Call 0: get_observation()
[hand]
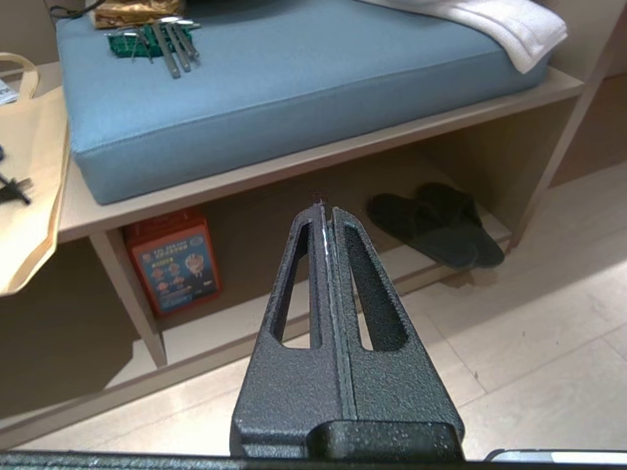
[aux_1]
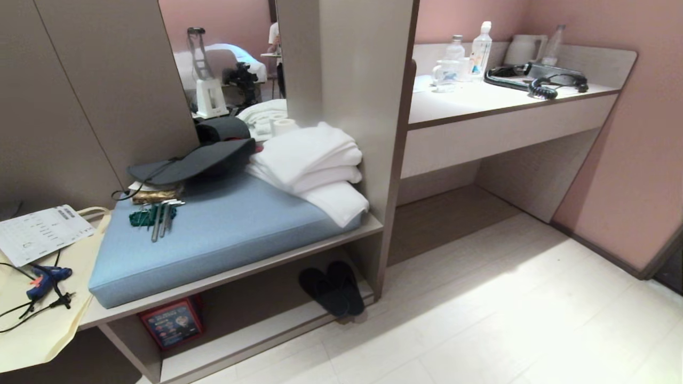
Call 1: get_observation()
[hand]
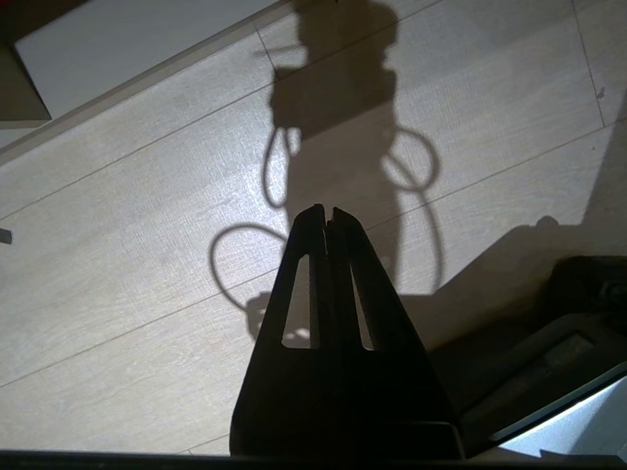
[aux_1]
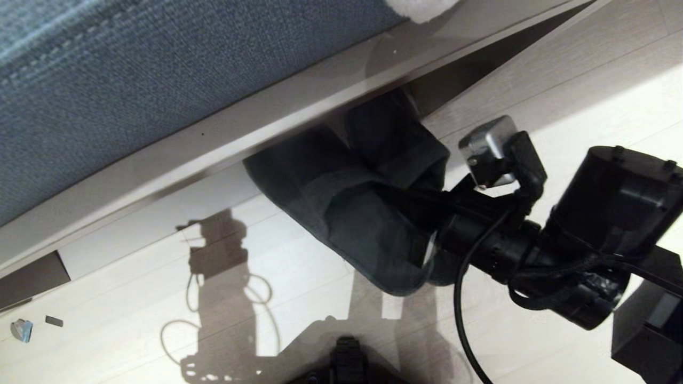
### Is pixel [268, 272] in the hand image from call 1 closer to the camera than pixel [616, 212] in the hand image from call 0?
yes

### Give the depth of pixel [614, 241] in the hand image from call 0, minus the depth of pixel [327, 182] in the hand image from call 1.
57.3 centimetres

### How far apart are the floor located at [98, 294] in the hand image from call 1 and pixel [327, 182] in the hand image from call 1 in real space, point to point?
about 32.2 centimetres

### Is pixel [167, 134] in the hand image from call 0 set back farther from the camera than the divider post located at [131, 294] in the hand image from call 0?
no

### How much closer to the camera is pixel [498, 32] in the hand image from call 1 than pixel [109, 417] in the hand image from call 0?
27.9 centimetres

